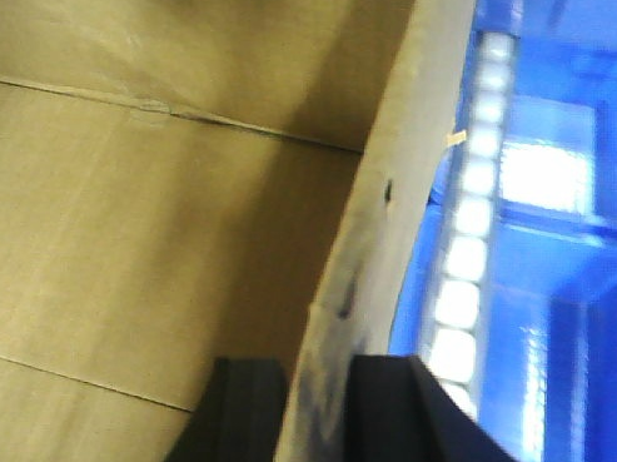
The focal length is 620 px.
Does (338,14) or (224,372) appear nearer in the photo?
(224,372)

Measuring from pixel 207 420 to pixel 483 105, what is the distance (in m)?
0.45

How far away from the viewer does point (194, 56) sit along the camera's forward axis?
310 millimetres

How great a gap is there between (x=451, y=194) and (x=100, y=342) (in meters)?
0.27

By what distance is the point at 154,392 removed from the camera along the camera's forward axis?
0.29m

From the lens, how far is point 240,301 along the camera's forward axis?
0.985 feet

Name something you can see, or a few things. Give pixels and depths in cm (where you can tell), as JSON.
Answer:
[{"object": "blue bin", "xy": [561, 266]}, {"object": "carton", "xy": [99, 202], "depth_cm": 33.1}]

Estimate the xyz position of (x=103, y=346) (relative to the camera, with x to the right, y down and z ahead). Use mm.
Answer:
(-98, 55, 296)

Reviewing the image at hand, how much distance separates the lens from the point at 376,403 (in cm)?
9.6

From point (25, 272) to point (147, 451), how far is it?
113 millimetres

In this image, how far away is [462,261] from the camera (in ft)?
1.37

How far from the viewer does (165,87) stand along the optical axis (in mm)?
324

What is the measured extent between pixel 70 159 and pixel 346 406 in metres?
0.29

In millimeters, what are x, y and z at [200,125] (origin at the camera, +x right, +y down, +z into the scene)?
(-57, -56, 327)

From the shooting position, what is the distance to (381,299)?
0.484 ft

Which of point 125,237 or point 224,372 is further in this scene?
point 125,237

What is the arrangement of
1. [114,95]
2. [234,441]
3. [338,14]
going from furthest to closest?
1. [114,95]
2. [338,14]
3. [234,441]

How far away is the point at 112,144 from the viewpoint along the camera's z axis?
1.132ft
